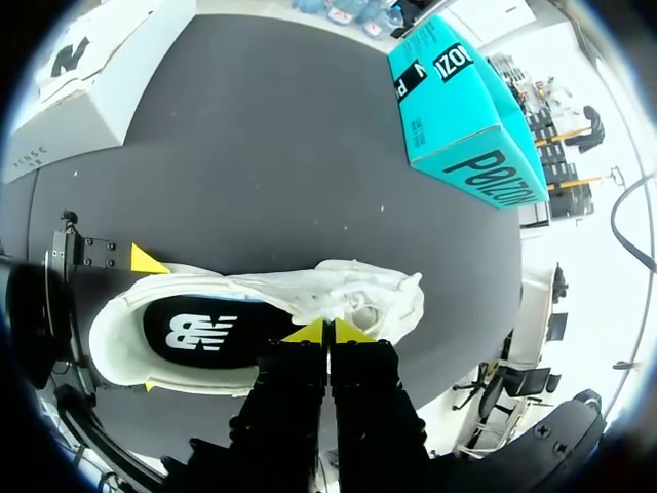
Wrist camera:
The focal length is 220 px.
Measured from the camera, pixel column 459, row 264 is 33.7 cm away.
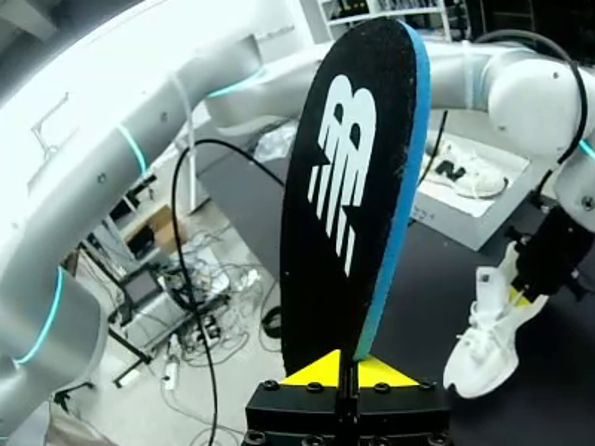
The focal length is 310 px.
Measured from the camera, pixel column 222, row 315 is 191.5 cm away.
